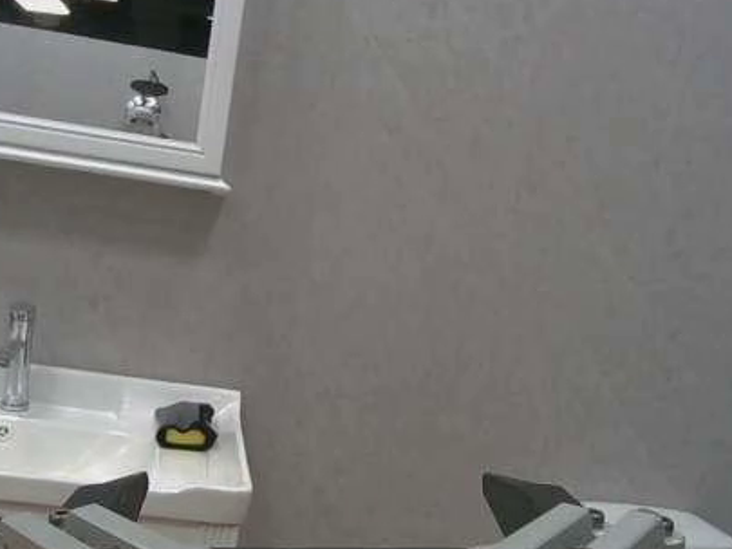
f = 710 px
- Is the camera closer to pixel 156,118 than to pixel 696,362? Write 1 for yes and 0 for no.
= 1
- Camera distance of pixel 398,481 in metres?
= 1.36
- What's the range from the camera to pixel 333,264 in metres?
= 1.31
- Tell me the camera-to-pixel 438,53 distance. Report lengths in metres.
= 1.31
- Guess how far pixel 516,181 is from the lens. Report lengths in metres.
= 1.36
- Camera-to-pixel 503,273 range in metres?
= 1.37
